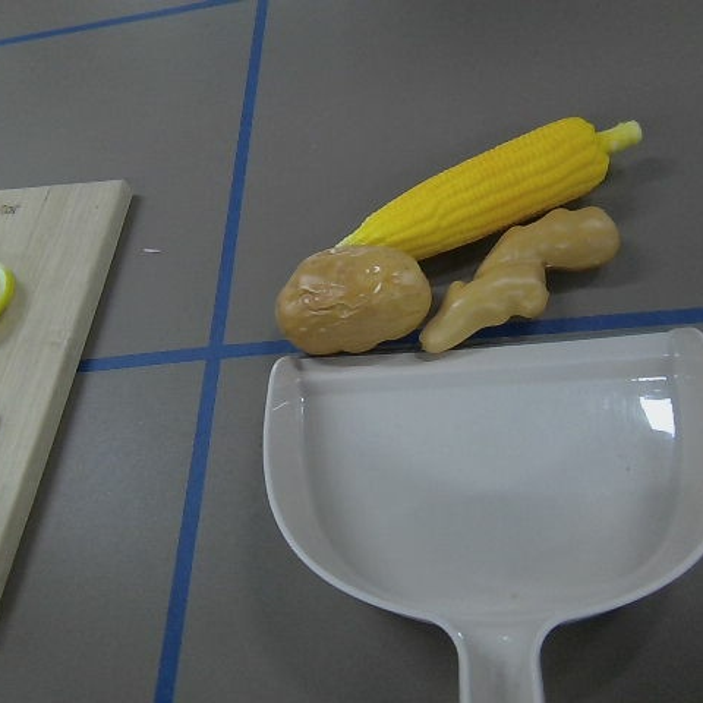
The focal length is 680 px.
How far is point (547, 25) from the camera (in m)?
0.534
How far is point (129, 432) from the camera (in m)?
0.424
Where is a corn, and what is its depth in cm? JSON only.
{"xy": [492, 183], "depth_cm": 40.7}
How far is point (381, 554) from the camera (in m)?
0.353
